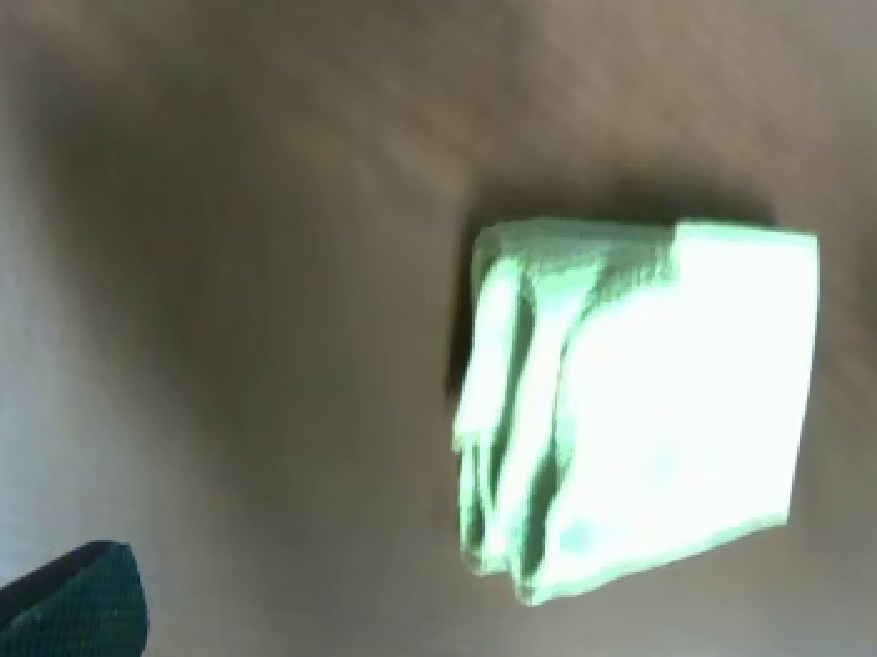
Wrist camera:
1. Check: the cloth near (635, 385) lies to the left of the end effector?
No
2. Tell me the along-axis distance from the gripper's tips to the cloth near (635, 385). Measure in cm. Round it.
15
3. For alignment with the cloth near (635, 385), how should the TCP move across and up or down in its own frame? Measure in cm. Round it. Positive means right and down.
[4, 7]
